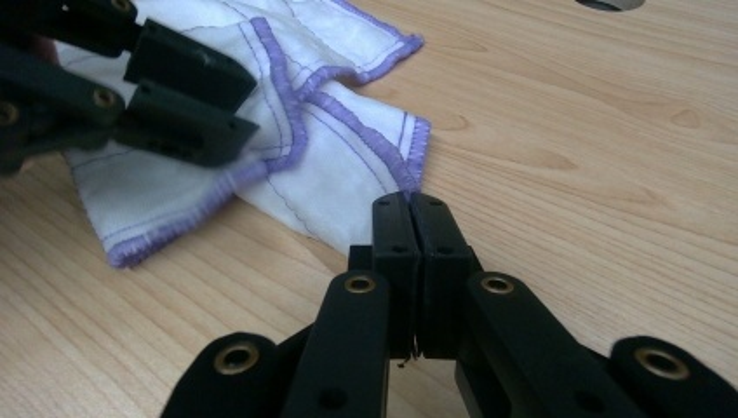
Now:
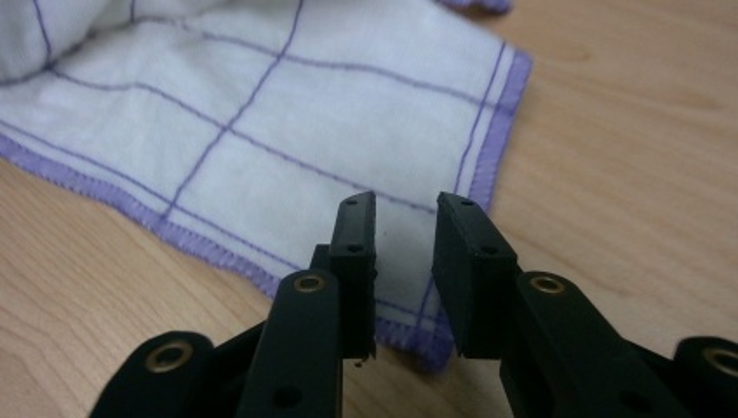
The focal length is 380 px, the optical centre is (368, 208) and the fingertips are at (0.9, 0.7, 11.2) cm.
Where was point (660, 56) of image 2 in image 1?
[528, 122]
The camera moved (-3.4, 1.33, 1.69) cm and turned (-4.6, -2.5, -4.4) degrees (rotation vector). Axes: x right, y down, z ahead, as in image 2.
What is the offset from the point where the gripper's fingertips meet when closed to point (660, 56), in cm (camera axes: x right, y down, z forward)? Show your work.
Match in image 1: (528, 122)
Lens distortion: small
Corrected for the turn = (528, 122) rotated by (4.6, 2.5, 4.4) degrees = (559, 101)
Parallax in x = 559 - 660 = -101 px
Pixels from centre = 559 - 368 = 191 px
Depth = (focal length * move right - pixels from centre * move ahead) / parallax = (380 * (-3.4) - 191 * 1.69) / (-101) = (-1292 - 322.79) / (-101) = -1614.79 / (-101) = 16.0 cm
Right of the camera ~ 12.5 cm
Down from the camera ~ -6.4 cm
Offset = (right, down, depth) - fingertips = (12.5, -6.4, 16.0) - (0.9, 0.7, 11.2) = (11.6, -7.1, 4.8) cm
Between the fingers? no
